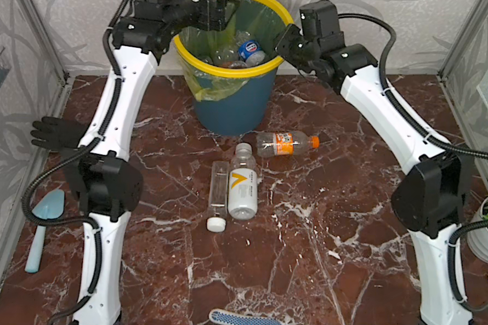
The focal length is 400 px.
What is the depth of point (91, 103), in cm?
117.1
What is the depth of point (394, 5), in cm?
111.3
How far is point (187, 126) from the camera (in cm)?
112.0
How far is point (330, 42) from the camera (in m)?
0.713
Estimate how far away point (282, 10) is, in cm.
94.7
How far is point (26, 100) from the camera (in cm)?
110.0
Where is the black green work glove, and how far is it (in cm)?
(55, 134), 108.2 cm
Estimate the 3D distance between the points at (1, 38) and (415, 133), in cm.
95.2
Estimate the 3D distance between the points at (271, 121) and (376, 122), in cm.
51.1
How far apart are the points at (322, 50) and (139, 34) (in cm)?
31.3
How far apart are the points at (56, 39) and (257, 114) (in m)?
0.625
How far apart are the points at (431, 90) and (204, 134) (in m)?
0.699
